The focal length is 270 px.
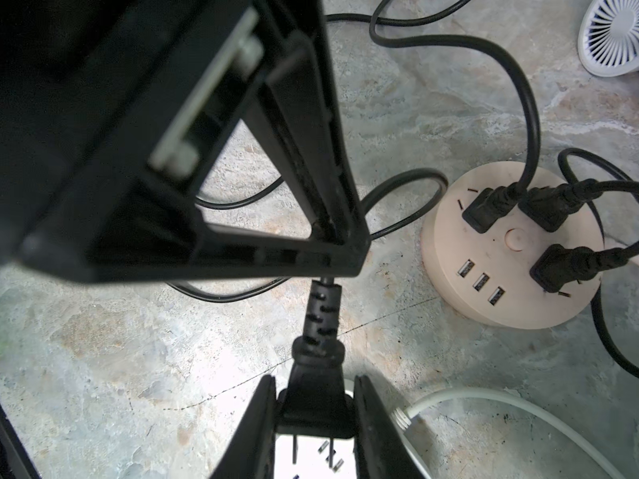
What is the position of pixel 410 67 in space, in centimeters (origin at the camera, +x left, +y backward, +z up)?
(-8.3, -24.9, 14.7)

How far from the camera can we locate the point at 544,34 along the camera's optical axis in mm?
252

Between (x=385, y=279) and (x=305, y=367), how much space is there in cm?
13.4

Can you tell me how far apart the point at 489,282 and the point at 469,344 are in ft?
0.162

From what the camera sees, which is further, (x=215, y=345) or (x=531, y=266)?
(x=215, y=345)

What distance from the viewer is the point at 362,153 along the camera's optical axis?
235 millimetres

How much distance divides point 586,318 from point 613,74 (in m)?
0.183

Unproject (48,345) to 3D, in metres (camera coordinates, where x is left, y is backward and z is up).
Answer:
(0.219, -0.210, -0.080)

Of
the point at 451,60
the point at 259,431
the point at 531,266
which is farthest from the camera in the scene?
the point at 451,60

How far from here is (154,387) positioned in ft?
0.661

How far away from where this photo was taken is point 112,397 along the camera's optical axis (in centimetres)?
20.1

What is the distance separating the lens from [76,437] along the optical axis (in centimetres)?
19.6

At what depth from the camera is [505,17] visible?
0.842 feet

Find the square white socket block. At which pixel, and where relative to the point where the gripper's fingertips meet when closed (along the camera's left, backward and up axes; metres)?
(308, 460), offset (0.004, -0.067, -0.074)

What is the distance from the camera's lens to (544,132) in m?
0.233

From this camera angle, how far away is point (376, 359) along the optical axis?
201mm

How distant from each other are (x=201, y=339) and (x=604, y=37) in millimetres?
392

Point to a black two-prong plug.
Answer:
[315,373]

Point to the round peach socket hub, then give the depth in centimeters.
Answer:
(510, 298), 17.9 centimeters

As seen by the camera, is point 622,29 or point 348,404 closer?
point 348,404
